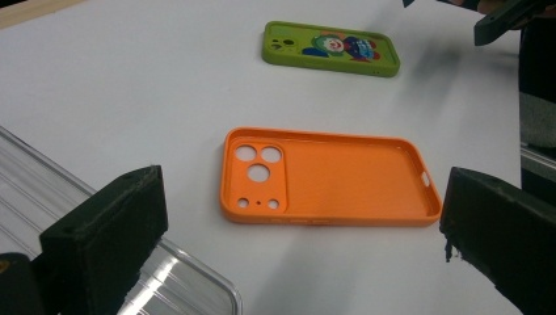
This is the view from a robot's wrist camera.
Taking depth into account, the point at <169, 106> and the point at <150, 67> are 6.3 cm apart.
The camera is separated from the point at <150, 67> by 27.7 cm.
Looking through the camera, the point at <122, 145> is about 21.3 cm away.
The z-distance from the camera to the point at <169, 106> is 24.5 cm.
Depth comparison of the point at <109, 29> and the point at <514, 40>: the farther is the point at <514, 40>.
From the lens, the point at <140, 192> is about 7.4 cm away.
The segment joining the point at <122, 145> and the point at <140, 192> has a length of 16.3 cm.
